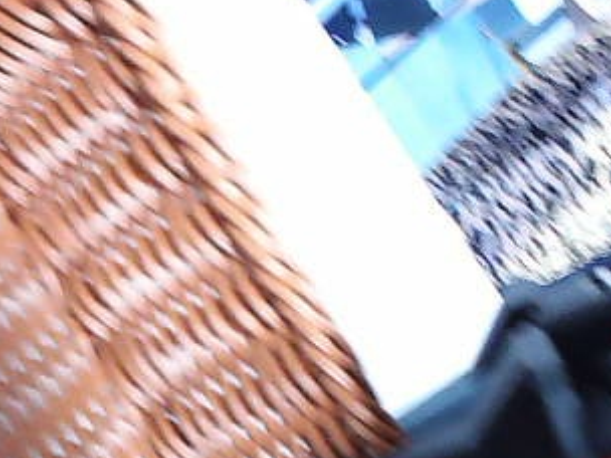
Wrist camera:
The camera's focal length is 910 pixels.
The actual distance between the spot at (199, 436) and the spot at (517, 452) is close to 9.6cm.
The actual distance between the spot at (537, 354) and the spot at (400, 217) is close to 48.2cm.
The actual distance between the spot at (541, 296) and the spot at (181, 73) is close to 10.6cm.
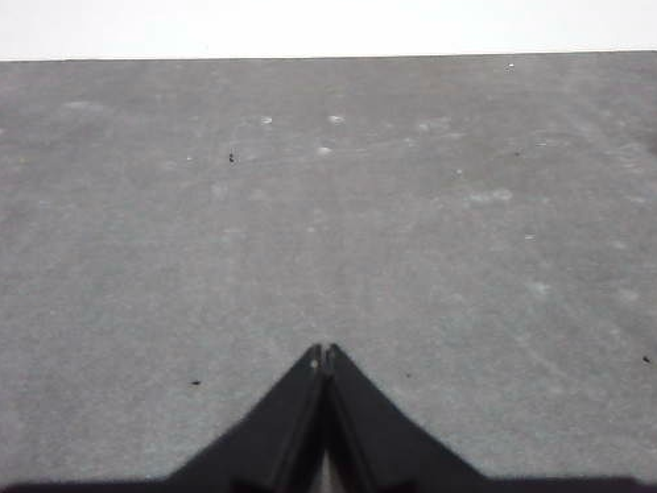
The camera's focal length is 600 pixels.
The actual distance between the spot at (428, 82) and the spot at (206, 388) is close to 45.7cm.
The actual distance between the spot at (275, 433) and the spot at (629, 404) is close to 23.2cm.
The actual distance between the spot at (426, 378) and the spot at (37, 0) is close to 60.2cm.
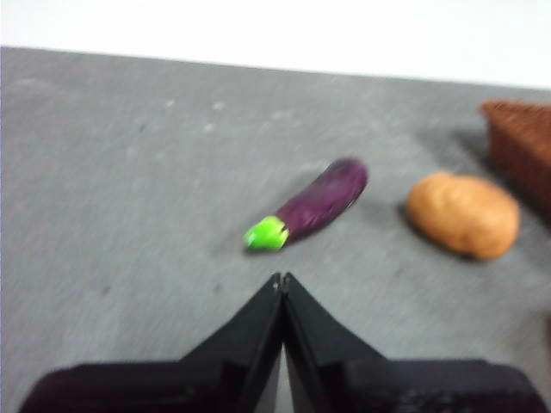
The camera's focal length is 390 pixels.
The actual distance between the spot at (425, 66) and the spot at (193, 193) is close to 60.7cm.
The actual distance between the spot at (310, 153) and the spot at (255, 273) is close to 21.0cm.
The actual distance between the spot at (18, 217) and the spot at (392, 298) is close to 28.9cm.
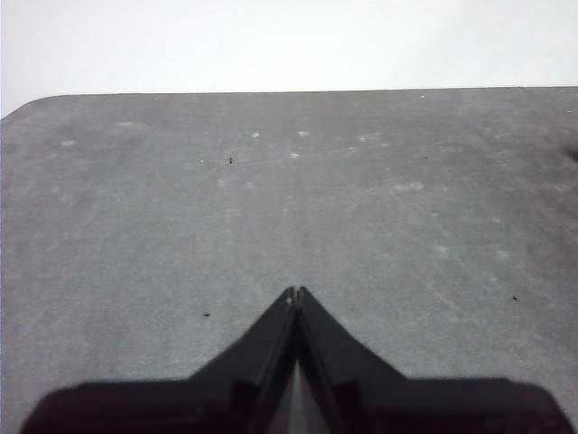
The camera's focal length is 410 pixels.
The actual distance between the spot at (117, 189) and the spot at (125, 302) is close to 16.8cm.
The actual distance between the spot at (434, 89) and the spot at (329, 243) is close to 48.8cm.
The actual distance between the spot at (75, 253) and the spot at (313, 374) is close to 29.8cm.
